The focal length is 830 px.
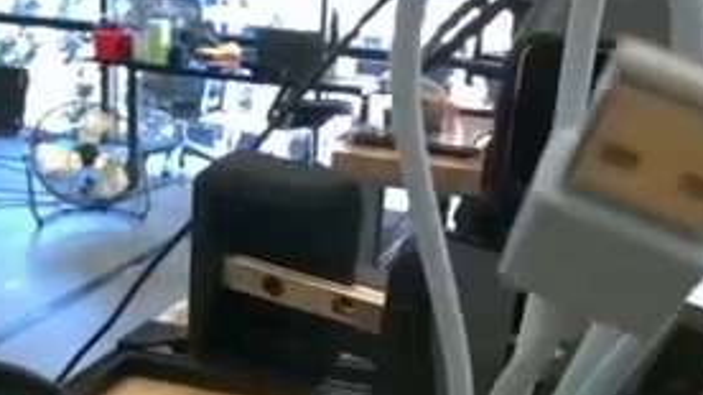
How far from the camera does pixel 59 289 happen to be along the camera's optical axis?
337.2 cm

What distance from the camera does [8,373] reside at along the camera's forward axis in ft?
2.010

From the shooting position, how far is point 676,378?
0.551ft

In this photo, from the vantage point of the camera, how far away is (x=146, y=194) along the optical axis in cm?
466.7

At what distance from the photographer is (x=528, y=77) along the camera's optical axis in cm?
19.6

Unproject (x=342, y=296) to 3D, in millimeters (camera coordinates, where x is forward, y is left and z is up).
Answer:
(204, 2, -25)

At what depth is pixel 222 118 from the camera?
14.950 feet

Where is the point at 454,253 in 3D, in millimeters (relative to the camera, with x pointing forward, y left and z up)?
(189, -24, -13)

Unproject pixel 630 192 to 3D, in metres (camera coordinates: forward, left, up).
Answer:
(0.080, -0.027, 0.000)

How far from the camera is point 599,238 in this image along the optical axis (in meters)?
0.083

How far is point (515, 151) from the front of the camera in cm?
20.8

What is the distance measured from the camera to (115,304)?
3.246 m

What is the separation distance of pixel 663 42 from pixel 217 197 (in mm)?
112
